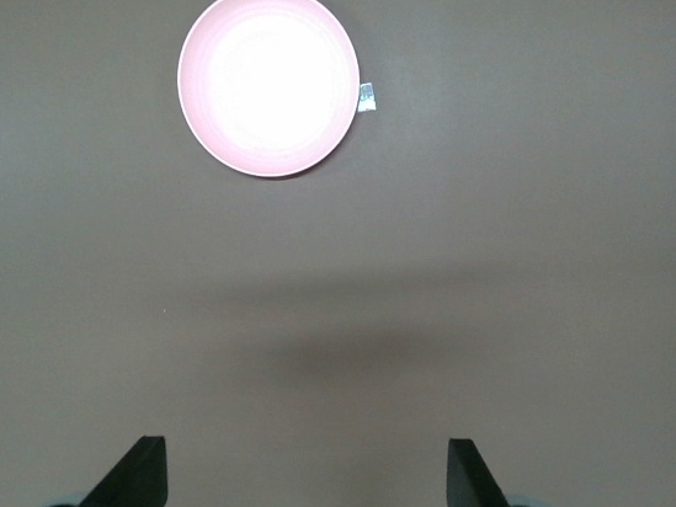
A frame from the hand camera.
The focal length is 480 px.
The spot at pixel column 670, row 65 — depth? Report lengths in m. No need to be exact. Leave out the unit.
0.52
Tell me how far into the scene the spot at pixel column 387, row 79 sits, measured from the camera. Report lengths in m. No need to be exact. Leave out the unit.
0.54
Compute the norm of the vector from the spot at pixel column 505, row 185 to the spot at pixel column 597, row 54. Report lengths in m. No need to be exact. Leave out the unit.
0.17
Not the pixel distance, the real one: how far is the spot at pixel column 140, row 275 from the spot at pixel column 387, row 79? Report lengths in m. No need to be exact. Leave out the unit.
0.37
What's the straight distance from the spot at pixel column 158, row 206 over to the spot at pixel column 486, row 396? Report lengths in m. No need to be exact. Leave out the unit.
0.46
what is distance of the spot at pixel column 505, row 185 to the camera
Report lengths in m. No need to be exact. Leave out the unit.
0.55
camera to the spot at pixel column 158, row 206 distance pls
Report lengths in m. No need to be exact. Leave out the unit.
0.57
